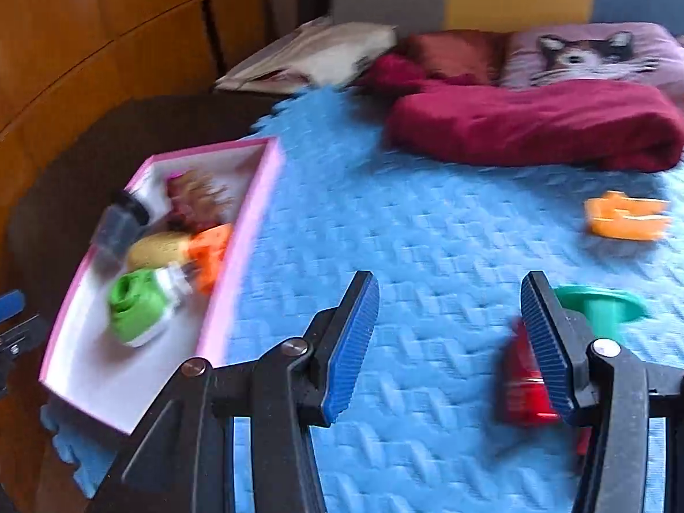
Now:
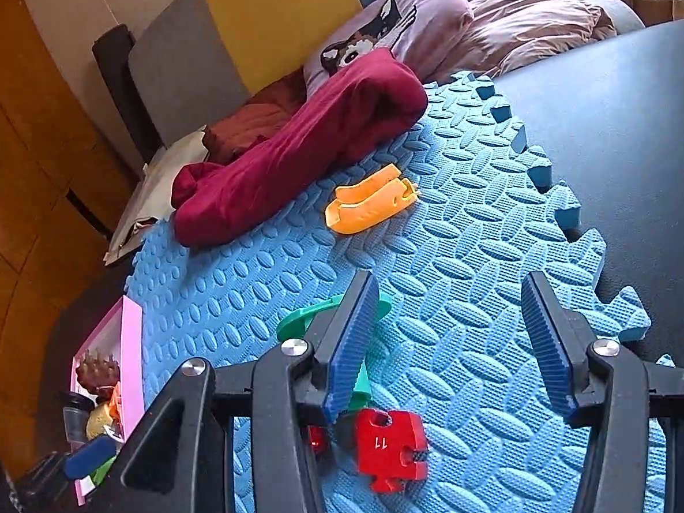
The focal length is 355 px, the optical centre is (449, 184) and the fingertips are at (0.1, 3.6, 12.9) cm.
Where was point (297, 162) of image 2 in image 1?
[570, 140]
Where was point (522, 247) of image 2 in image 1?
out of view
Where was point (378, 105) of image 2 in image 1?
[660, 143]
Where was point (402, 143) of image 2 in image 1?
[643, 180]
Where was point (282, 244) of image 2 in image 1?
[519, 202]
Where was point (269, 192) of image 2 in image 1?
[525, 147]
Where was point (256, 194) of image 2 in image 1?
[509, 139]
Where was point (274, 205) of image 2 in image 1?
[520, 160]
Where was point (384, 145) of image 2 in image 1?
[628, 171]
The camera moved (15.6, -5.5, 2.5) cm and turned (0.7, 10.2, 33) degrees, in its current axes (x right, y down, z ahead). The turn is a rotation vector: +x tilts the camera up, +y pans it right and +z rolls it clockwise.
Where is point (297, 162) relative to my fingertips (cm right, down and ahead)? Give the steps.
Same point in image 1: (570, 140)
Lens distortion: too large to triangulate
Depth ≈ 30.0 cm
Right of the camera ≈ -13.7 cm
Down from the camera ≈ -2.0 cm
From the fingertips = (right, down, depth) − fingertips = (-13.7, -2.0, 30.0) − (0.1, 3.6, 12.9) = (-13.8, -5.6, 17.1) cm
Would the fingertips close on that exact spot? no
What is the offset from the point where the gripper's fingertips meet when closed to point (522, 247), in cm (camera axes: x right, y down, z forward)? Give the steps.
Same point in image 1: out of view, so can't triangulate
Depth ≈ 21.6 cm
Right of the camera ≈ 4.6 cm
Down from the camera ≈ 4.0 cm
From the fingertips = (right, down, depth) − fingertips = (4.6, 4.0, 21.6) − (0.1, 3.6, 12.9) = (4.5, 0.4, 8.7) cm
Would the fingertips close on that exact spot? no
